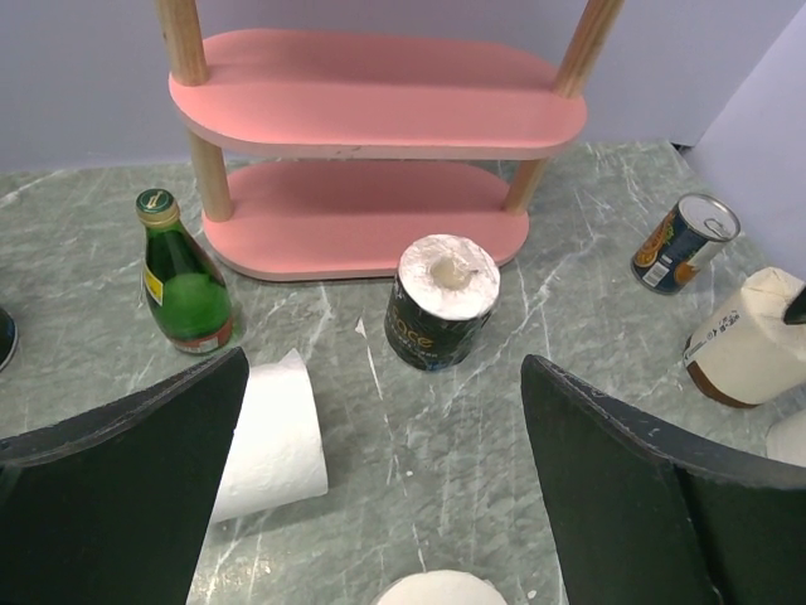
If your eyes travel down the frame, which of the green bottle at <183, 284> or the white roll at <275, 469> is the final one they meet?
the white roll
Which direction, right or left, do you sweep the green bottle at <183, 284> to get it farther from the gripper, as the camera sees it?
left
Suppose a fan blew on the white roll from the side that faces the centre of the picture. Which way would it get pushed, left or right?
left
